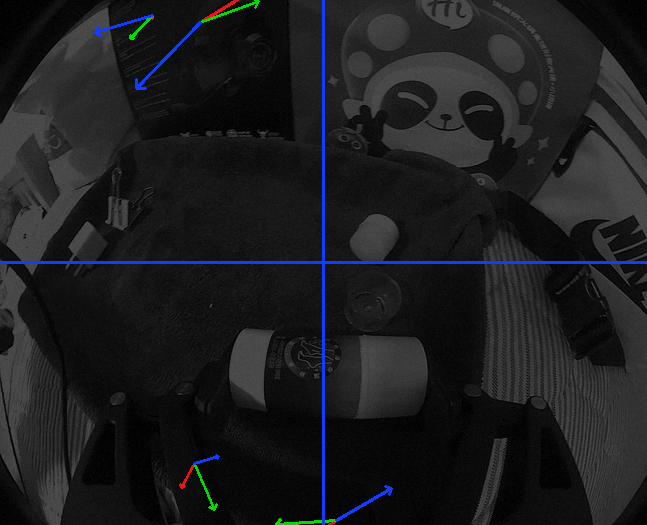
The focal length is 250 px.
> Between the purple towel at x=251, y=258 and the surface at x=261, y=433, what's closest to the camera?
surface at x=261, y=433
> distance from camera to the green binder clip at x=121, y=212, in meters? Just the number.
0.153
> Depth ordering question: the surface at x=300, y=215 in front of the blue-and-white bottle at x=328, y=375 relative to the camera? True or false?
false
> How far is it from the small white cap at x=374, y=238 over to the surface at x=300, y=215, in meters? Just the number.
0.057
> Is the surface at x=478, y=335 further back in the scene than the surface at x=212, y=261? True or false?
false
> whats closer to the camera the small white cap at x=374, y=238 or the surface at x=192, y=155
small white cap at x=374, y=238
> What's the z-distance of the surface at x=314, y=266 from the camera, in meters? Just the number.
0.146
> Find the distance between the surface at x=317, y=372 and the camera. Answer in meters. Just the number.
0.084
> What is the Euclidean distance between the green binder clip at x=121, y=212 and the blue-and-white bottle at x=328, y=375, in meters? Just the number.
0.210
